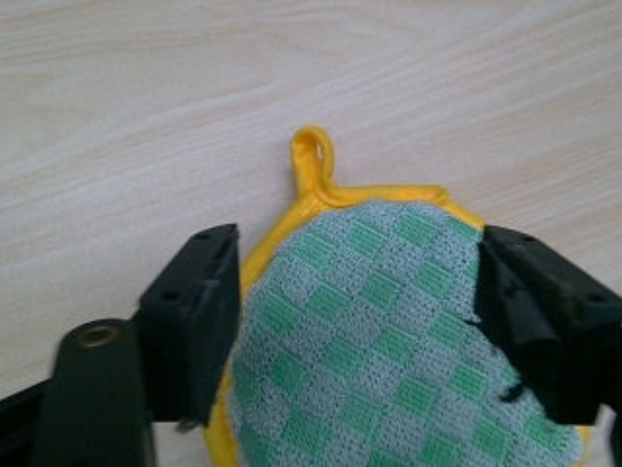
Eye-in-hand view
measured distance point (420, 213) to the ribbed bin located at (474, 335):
No ribbed bin visible
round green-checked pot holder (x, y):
(387, 329)
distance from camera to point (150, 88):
17.2 cm
